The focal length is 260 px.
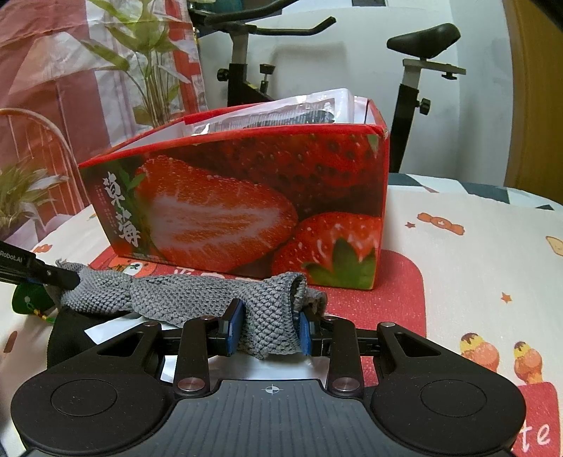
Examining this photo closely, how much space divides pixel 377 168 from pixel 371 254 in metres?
0.06

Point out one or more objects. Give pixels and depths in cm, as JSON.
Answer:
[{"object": "red cartoon mat", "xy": [387, 298], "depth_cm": 18.8}]

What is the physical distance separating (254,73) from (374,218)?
1112 millimetres

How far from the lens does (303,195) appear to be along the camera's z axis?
0.17 meters

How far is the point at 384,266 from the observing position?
0.22 metres

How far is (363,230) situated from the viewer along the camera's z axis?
0.17 meters

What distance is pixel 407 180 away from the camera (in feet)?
1.23

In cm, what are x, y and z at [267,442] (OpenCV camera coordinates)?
(-0.1, 4.1, 4.3)

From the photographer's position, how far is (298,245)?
0.19 meters

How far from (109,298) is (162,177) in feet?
0.34

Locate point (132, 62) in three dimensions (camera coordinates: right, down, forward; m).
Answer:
(-0.354, -0.470, 0.481)

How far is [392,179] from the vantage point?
14.85 inches

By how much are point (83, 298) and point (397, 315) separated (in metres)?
0.24

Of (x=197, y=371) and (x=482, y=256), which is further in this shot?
(x=482, y=256)

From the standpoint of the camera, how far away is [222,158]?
6.60 inches

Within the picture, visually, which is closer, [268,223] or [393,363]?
[393,363]

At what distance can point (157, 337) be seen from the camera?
0.09 meters

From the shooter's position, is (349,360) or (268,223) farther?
(268,223)
